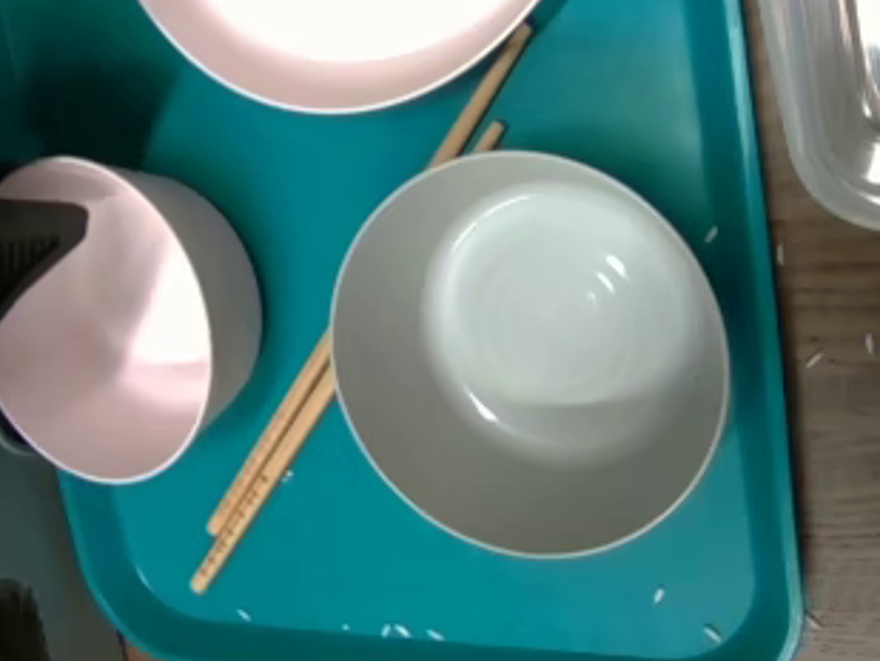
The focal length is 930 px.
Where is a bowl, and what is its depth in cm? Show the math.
Pixel: (118, 351)
Opposite edges: (105, 483), (137, 174)
Size in pixels = √((137 − 105)² + (483 − 174)²) = 311 px
Actual size ≈ 11.5 cm
Depth = focal length × actual size ÷ size in pixels = 930 × 11.5 ÷ 311 = 34.4 cm
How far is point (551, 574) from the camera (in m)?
0.327
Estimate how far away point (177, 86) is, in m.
0.349
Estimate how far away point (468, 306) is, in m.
0.310
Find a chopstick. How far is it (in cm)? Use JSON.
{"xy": [289, 423], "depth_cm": 35.5}
